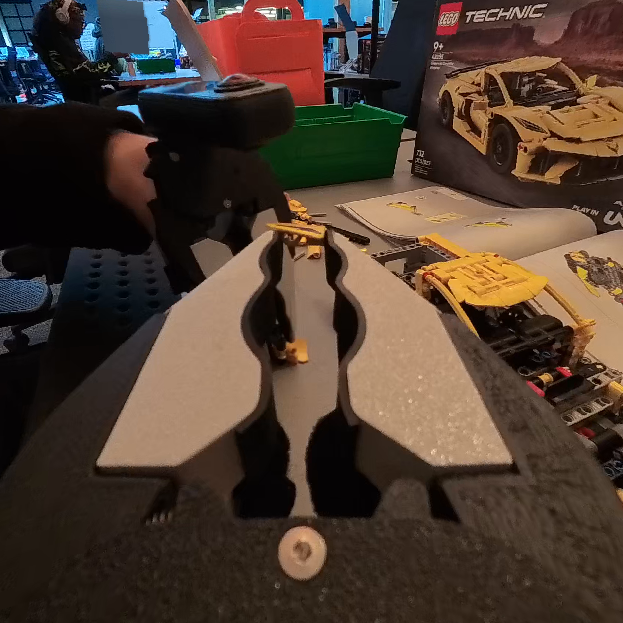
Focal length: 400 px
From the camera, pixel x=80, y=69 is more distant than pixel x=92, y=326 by 221.6 centimeters.
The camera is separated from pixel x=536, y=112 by 49.4 centimeters.
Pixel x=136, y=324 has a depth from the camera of 31.2 centimeters.
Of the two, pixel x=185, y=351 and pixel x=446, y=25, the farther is pixel x=446, y=25.
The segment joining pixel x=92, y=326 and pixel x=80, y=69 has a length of 308.9 centimeters.
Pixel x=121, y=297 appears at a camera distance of 34.9 centimeters.
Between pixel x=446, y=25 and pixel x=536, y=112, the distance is 20.3 centimeters.
